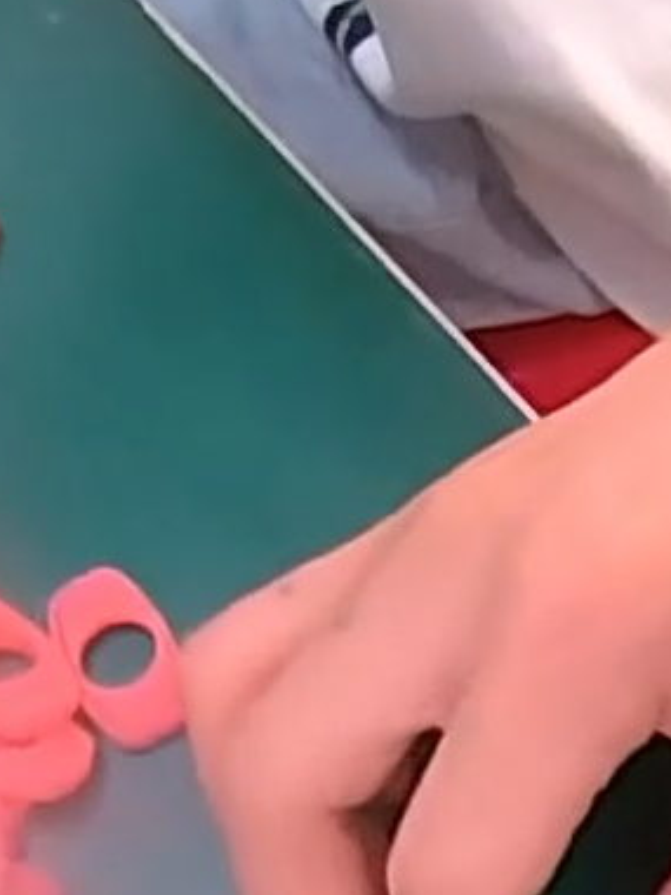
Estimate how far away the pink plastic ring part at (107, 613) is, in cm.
29.9
